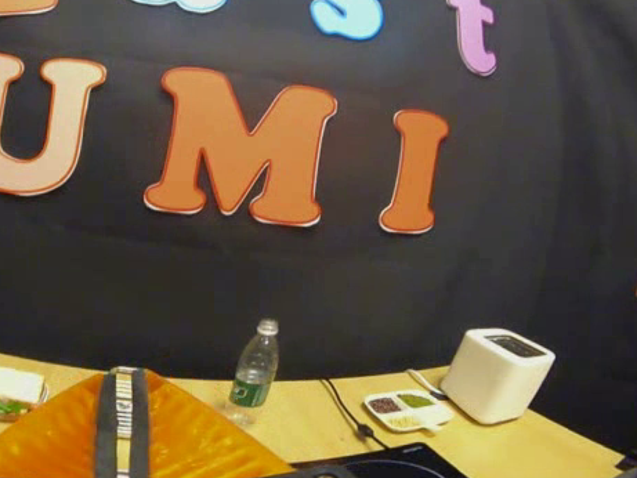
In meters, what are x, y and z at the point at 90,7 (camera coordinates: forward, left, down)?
(0.683, 0.425, -0.531)

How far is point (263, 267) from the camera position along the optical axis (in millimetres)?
894

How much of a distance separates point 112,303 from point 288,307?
14.25 inches

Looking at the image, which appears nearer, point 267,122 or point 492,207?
point 267,122

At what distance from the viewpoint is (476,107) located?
41.15 inches

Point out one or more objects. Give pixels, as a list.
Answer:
- white toaster-like box (498, 373)
- water bottle (254, 369)

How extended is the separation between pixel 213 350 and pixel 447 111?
802 mm

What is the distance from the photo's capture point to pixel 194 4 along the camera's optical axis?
2.490 ft

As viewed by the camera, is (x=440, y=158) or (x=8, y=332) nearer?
(x=8, y=332)

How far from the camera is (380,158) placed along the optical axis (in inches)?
37.64

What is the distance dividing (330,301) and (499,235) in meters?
0.51

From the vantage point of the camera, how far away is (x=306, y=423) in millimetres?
735

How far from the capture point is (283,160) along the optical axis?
87.1 cm

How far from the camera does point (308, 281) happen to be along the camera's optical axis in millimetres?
940

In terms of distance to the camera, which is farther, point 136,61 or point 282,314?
point 282,314

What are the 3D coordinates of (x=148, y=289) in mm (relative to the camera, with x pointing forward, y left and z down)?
(819, 324, 119)

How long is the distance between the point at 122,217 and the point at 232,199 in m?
0.22

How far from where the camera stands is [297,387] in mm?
874
